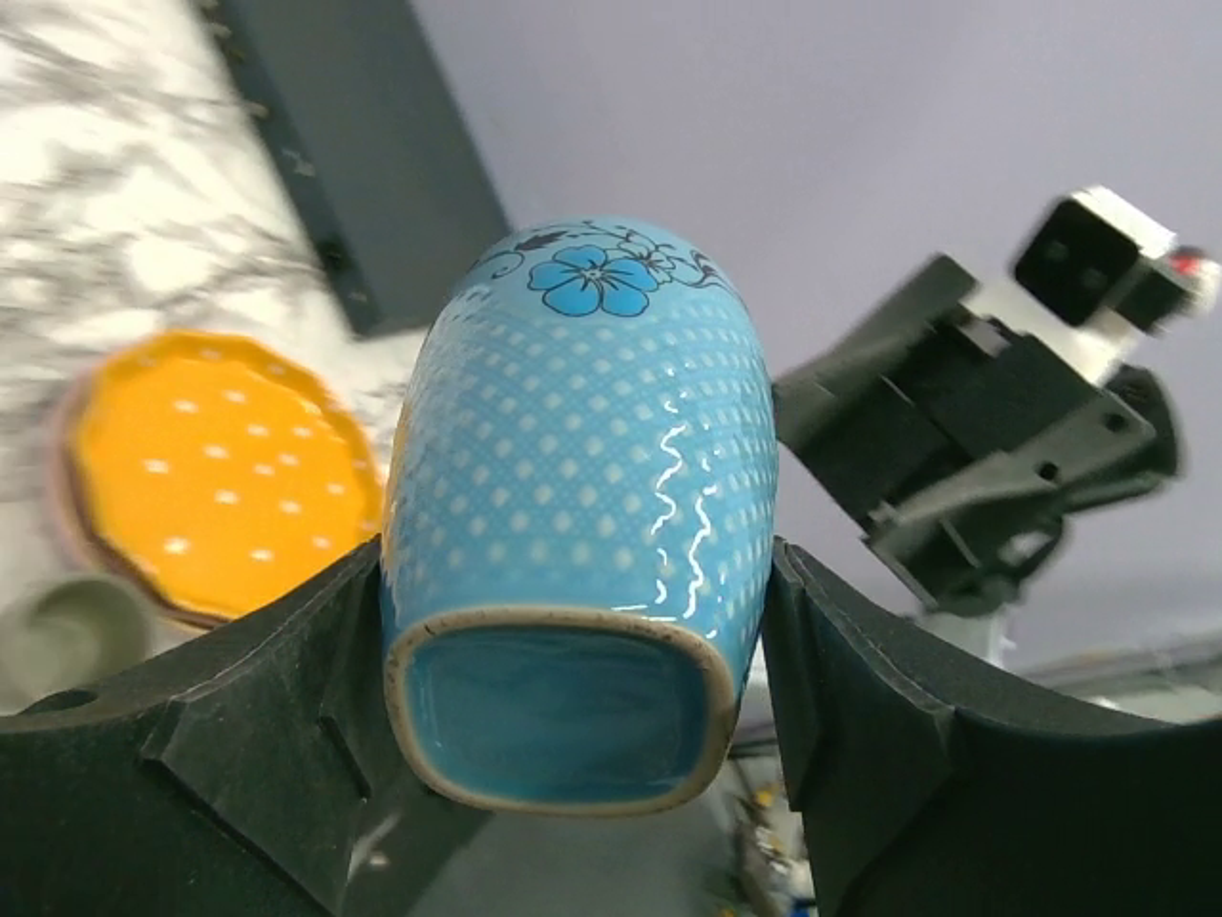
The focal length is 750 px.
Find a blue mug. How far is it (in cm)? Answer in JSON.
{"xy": [583, 491], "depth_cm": 10.7}
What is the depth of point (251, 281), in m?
0.582
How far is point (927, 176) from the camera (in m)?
0.710
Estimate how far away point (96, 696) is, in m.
0.074
